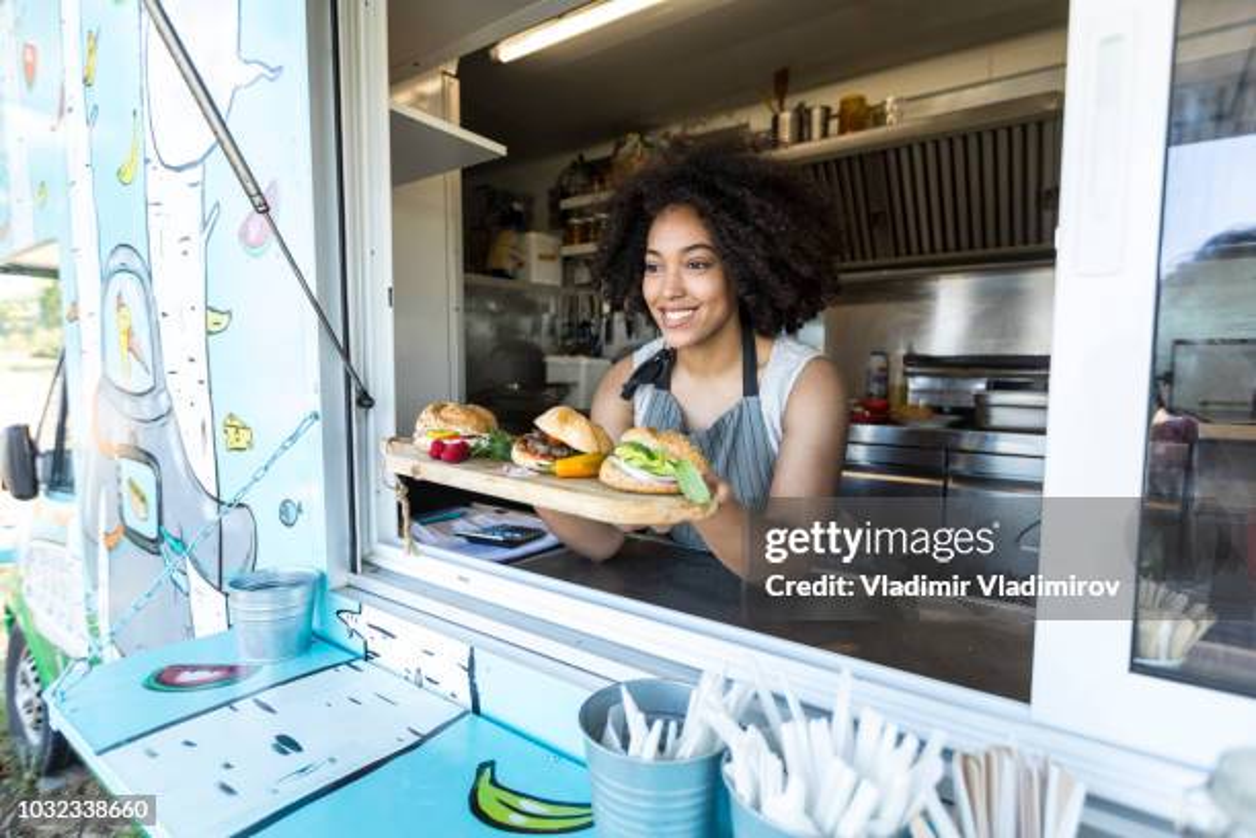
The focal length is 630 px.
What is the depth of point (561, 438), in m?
1.044
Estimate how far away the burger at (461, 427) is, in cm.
120.5
